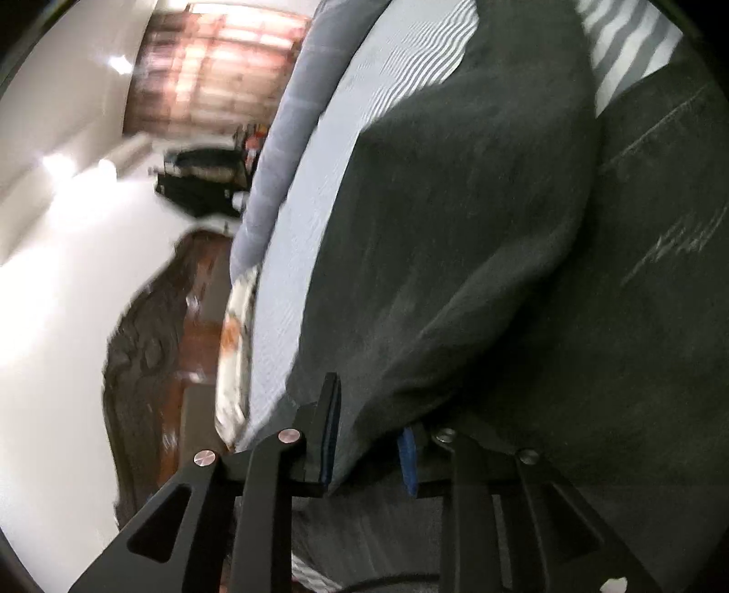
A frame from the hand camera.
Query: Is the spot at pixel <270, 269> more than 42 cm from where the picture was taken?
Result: yes
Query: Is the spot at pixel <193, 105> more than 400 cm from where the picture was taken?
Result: no
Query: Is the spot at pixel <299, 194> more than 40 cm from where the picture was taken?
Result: yes
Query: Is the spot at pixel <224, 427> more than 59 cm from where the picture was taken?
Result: yes
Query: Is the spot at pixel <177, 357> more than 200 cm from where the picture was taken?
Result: no
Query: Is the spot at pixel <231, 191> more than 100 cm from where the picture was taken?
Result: yes
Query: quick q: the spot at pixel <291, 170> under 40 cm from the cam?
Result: no
